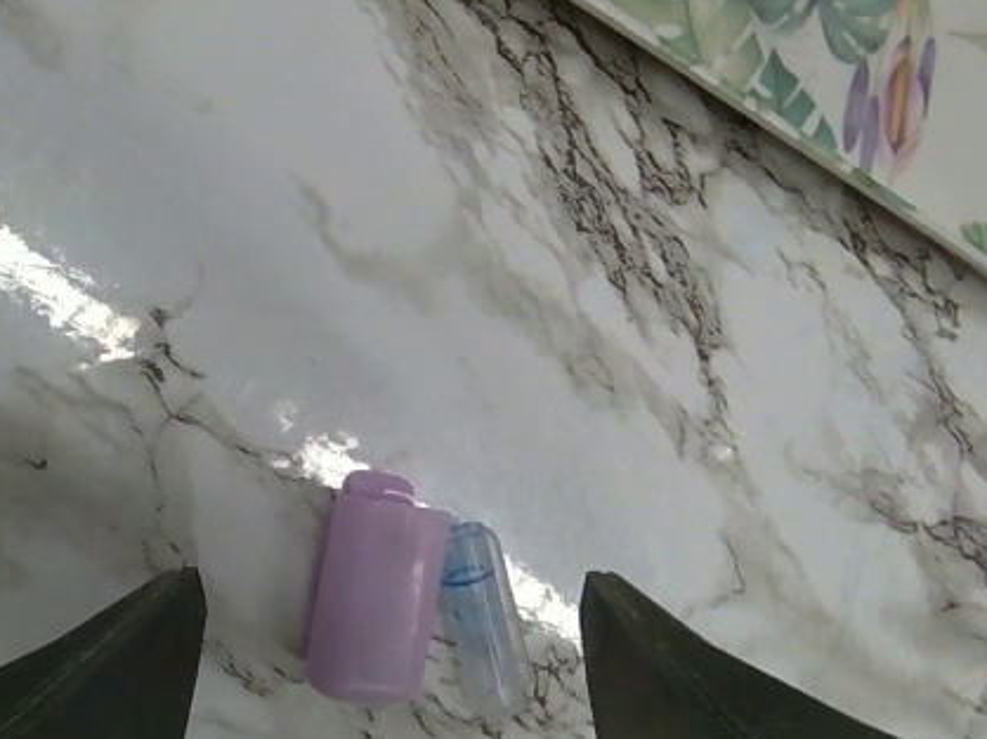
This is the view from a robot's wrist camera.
Is the gripper pointing at the lilac pen cap tightly enough, meaning within 0.03m?
Answer: yes
What distance is the lilac pen cap from the camera at? (Unit: m) No need to be exact. Leave out the unit.
Answer: 0.18
